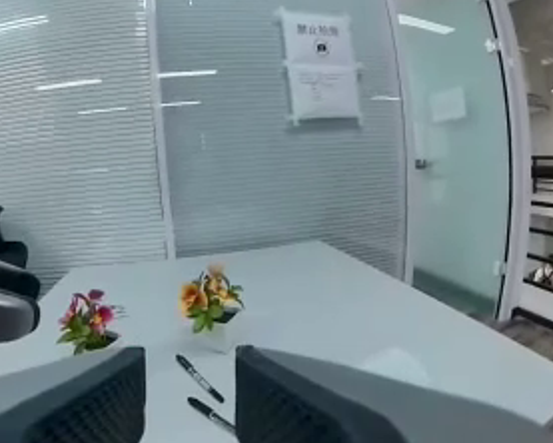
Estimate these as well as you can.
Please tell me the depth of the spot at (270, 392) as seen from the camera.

9.2 cm

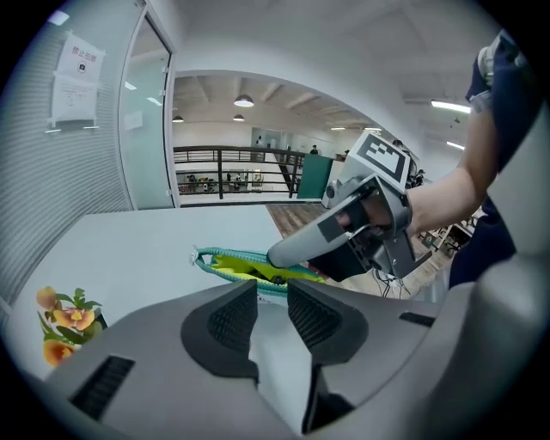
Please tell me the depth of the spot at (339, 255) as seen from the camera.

15.0 cm

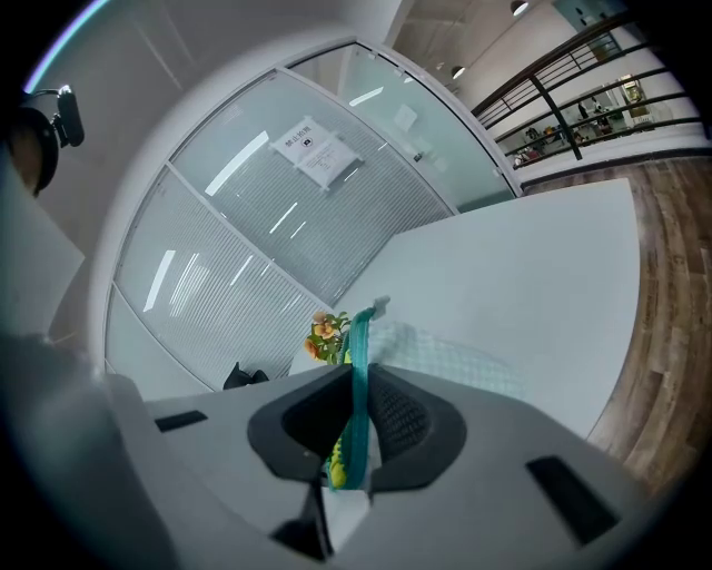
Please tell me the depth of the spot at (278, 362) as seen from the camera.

96.3 cm

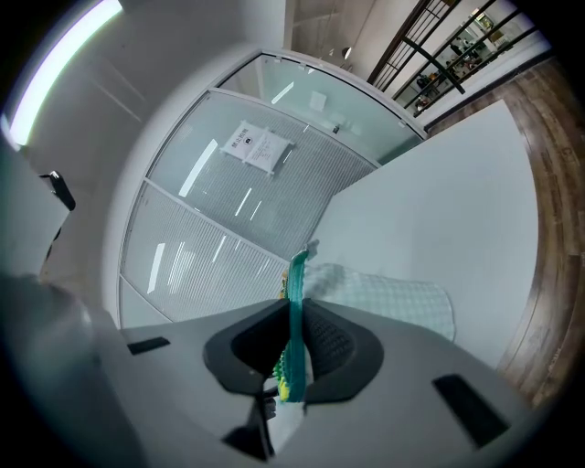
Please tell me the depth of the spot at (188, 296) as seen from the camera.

93.8 cm

